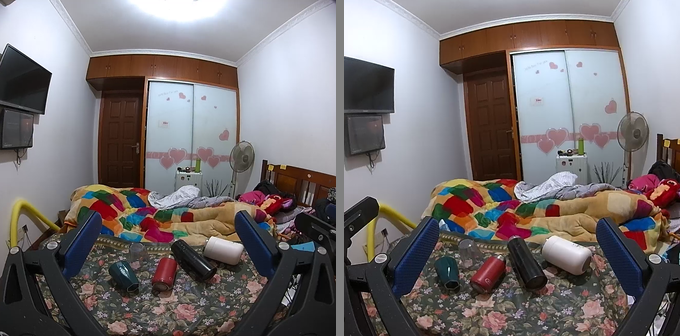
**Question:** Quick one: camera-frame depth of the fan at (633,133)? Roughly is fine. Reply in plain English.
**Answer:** Its depth is about 5 feet.

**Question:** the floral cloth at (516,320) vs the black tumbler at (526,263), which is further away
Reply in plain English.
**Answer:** That would be the black tumbler.

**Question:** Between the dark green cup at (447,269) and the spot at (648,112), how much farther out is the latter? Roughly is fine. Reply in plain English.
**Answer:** The gap is 4 feet.

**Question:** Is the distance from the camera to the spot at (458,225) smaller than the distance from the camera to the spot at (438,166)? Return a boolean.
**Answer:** true

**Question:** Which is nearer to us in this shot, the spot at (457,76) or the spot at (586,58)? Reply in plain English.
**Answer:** The spot at (586,58) is closest.

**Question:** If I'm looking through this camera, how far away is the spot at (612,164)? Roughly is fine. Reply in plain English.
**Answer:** Estimated at 7 feet.

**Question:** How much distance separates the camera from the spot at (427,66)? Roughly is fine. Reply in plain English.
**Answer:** The camera is 7 feet from the spot at (427,66).

